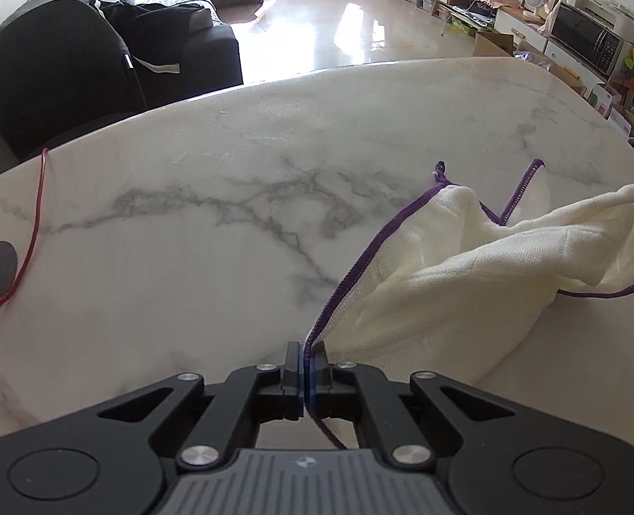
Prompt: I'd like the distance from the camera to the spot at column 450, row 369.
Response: It's about 6.5 inches away.

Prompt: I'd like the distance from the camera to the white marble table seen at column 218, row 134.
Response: It's about 12.1 inches away.

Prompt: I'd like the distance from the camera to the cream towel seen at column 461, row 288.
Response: It's about 6.4 inches away.

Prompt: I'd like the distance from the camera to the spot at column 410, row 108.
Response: It's about 13.2 inches away.

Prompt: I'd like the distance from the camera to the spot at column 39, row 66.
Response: It's about 24.4 inches away.

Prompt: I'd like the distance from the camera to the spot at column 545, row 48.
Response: It's about 62.6 inches away.

